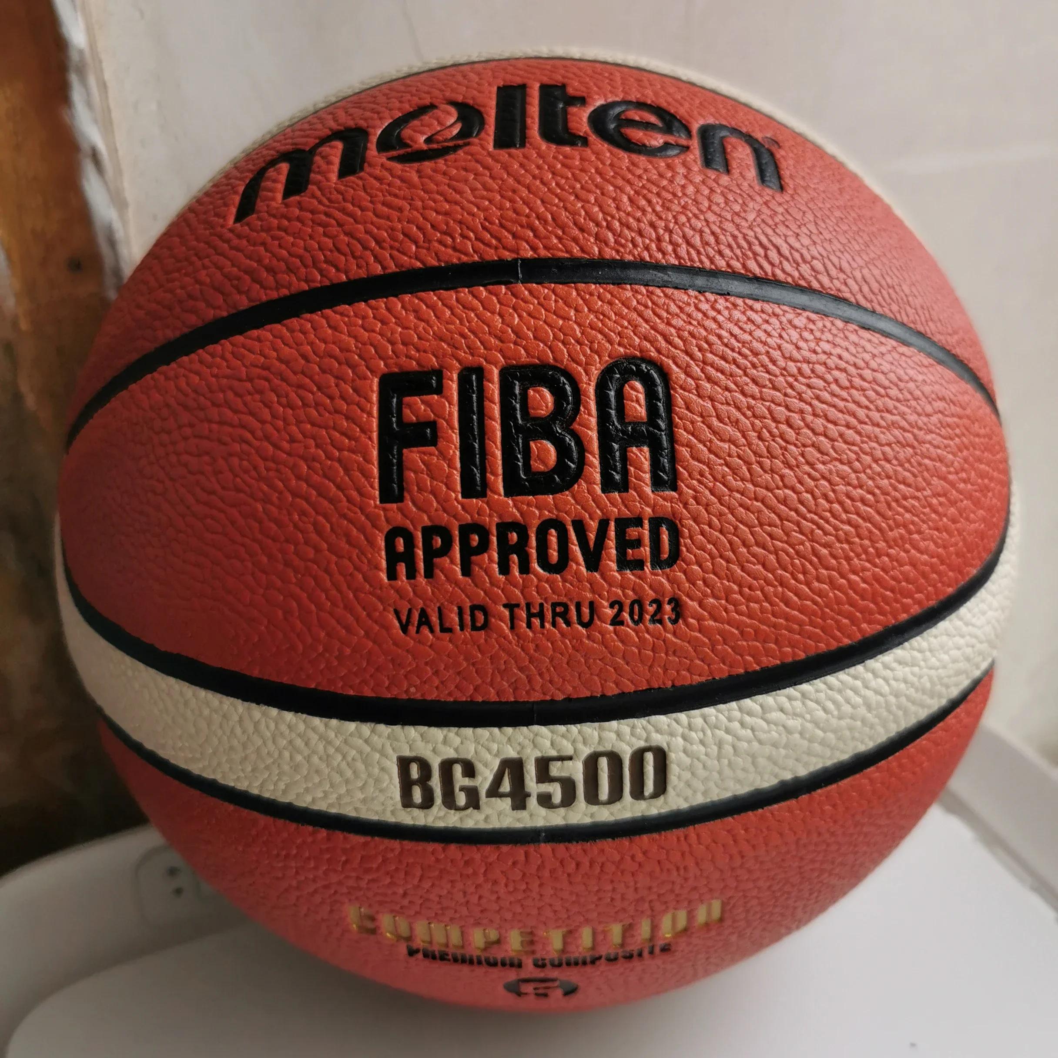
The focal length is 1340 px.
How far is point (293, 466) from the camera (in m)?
0.325
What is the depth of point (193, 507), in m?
0.335
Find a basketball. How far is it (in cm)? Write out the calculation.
Location: (537, 531)
Edges: (71, 642), (997, 420)
Span in pixels = √((997 - 71)² + (642 - 420)²) = 952 px
True span ≈ 23.8 cm
Distance = focal length × true span / span in pixels = 1340 × 23.8 / 952 = 33.5 cm
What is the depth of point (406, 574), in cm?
31.7
